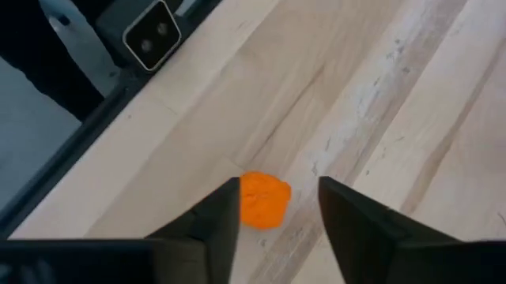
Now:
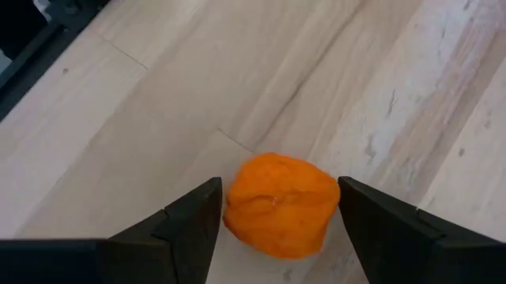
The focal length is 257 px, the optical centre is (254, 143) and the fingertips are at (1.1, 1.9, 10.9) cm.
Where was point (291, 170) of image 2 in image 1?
[265, 180]
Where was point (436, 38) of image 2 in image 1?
[356, 103]
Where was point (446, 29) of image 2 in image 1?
[362, 98]
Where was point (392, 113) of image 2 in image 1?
[329, 148]
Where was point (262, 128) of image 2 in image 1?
[250, 154]
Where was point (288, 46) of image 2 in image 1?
[269, 104]
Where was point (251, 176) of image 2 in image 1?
[243, 183]
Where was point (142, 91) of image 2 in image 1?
[178, 131]
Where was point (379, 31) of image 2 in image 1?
[322, 98]
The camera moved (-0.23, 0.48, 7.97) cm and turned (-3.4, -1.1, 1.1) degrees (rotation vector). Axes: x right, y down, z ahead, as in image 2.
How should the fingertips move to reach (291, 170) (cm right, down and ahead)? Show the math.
In image 1: (265, 180)
Lens distortion: small, but the point shifts too little to triangulate reliably
Depth ≈ 8.9 cm
Right of the camera = (x − centre x) × depth / focal length = (291 − 254) × 8.9 / 257 = 1.3 cm
Down from the camera = (y − centre y) × depth / focal length = (170 − 143) × 8.9 / 257 = 0.9 cm
Offset = (right, down, depth) − fingertips = (1.3, 0.9, 8.9) − (1.1, 1.9, 10.9) = (0.2, -1.0, -2.0) cm
Is that point where the fingertips would close? maybe
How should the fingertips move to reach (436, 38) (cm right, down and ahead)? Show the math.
In image 1: (356, 103)
Lens distortion: small
Without the rotation = (356, 103) rotated by (3.4, 1.1, -1.1) degrees = (362, 85)
Shift in x = 362 − 436 = -74 px
Pixels from centre = 362 − 254 = 108 px
Depth = (focal length × move right − pixels from centre × move ahead) / shift = (257 × (-0.23) − 108 × 7.97) / (-74) = (-59.11 − 860.76) / (-74) = -919.87 / (-74) = 12.4 cm
Right of the camera ≈ 8.9 cm
Down from the camera ≈ -5.2 cm
Offset = (right, down, depth) − fingertips = (8.9, -5.2, 12.4) − (1.1, 1.9, 10.9) = (7.8, -7.1, 1.5) cm
Is that point where the fingertips would close? no
